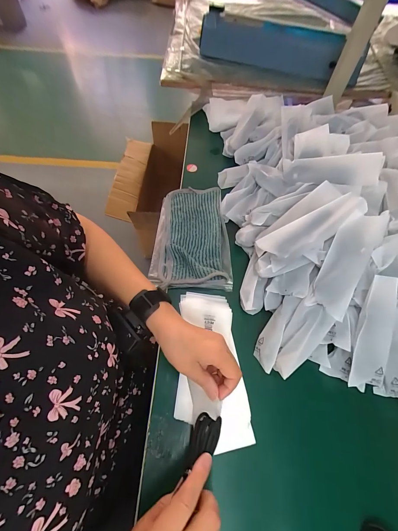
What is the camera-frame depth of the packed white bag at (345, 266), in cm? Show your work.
Edge pixels: (387, 212), (333, 318)
Real span across the line of sight ≈ 17.2 cm
Apparent span = √((387 - 333)² + (318 - 212)²) = 119 px
Focal length ≈ 250 px
Depth = focal length × real span / apparent span = 250 × 17.2 / 119 = 36.1 cm
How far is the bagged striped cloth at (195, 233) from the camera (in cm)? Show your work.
Edge pixels: (189, 188), (189, 287)
Real span across the line of sight ≈ 18.8 cm
Apparent span = 287 - 188 = 99 px
Depth = focal length × real span / apparent span = 250 × 18.8 / 99 = 47.5 cm
